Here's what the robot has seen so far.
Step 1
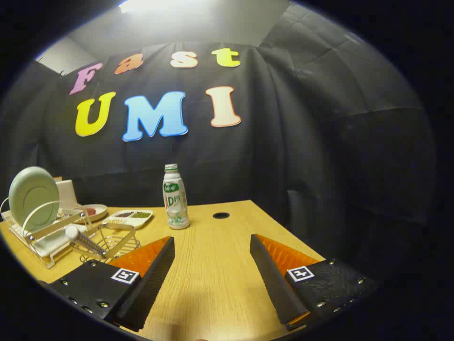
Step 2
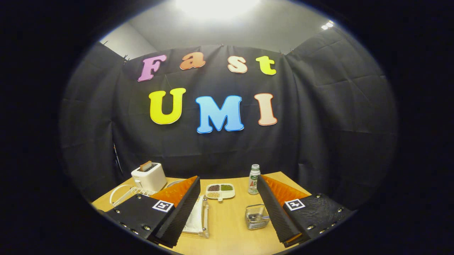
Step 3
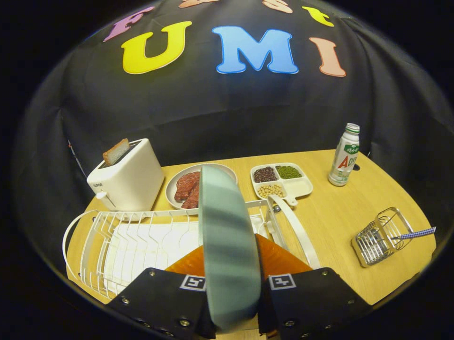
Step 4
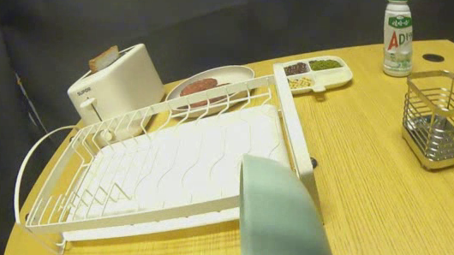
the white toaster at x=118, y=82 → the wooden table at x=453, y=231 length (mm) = 562
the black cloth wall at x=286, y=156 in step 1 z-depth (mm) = 784
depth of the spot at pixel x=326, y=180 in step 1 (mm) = 532
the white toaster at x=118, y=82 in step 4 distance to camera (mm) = 500
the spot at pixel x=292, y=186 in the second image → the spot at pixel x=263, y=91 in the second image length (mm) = 867
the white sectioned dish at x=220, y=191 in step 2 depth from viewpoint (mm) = 539
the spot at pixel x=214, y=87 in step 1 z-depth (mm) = 820
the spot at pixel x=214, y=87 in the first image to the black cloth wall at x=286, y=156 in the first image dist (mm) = 631
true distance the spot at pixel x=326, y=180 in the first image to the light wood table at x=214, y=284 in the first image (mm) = 580
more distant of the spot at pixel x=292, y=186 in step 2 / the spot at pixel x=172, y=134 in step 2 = spot at pixel x=172, y=134 in step 2
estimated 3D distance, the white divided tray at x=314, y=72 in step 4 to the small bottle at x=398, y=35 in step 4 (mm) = 190
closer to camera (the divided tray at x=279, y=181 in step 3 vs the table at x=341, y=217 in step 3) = table
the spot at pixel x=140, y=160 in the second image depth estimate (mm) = 699
